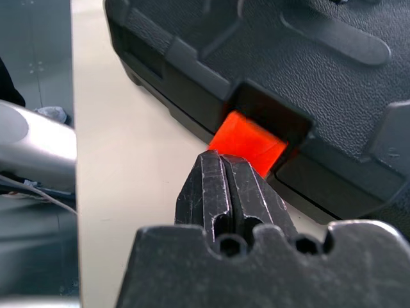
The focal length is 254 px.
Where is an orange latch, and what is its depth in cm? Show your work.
Position in the image: (249, 141)
Endpoints: (219, 128), (275, 162)
Size in the image = sqrt((275 - 219)^2 + (162 - 128)^2) = 66 px
True size: about 3.0 cm
Distance from the camera = focal length * true size / size in the image = 254 * 3.0 / 66 = 11.5 cm
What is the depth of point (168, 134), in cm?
17.4
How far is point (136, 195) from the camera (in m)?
0.16
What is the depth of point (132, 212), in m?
0.15
